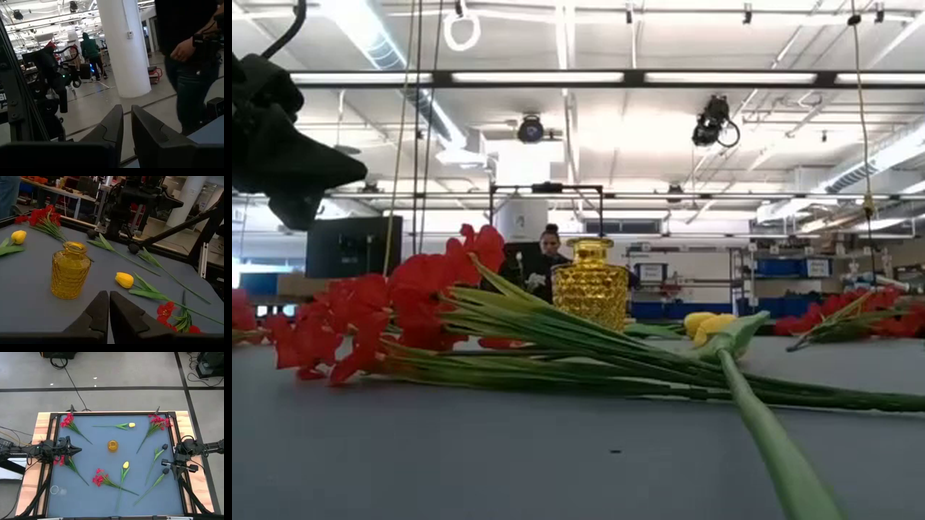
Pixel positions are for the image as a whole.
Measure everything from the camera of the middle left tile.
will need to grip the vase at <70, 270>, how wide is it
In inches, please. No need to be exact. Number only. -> 3
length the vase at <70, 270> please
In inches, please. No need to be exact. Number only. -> 4
